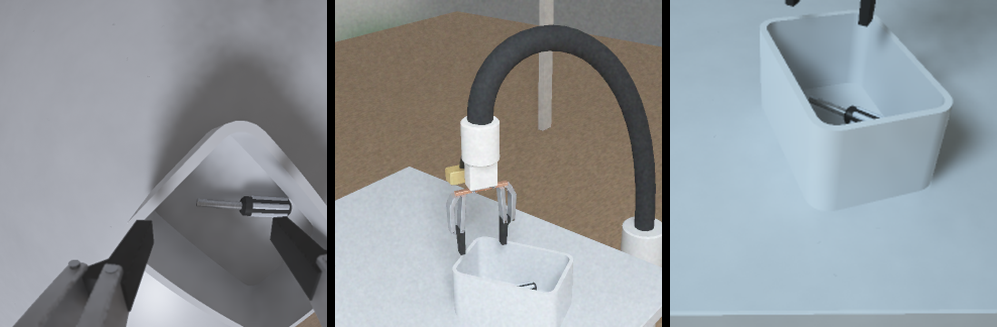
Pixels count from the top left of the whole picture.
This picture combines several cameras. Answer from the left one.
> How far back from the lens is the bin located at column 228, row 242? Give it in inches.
About 8.6 inches from the camera.
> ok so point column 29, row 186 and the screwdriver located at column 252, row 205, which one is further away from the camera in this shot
Point column 29, row 186, it's more distant.
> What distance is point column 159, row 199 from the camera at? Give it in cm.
Depth: 13.1 centimetres.
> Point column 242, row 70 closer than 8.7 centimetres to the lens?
no
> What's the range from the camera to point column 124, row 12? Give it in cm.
I'd say 20.4 centimetres.
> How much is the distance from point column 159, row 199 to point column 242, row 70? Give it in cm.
approx 15.9 centimetres
